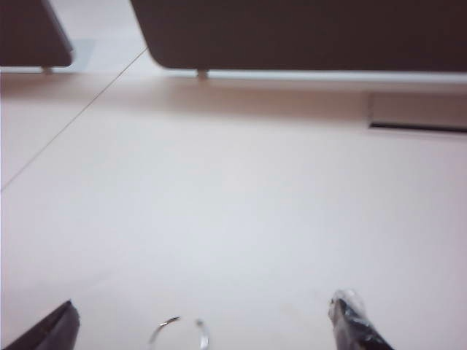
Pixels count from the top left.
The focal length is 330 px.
What's the spacing between the jaw tips and the earring at (179, 332)?
Options: 12.9 centimetres | 95.9 centimetres | 25.2 centimetres | 49.2 centimetres
25.2 centimetres
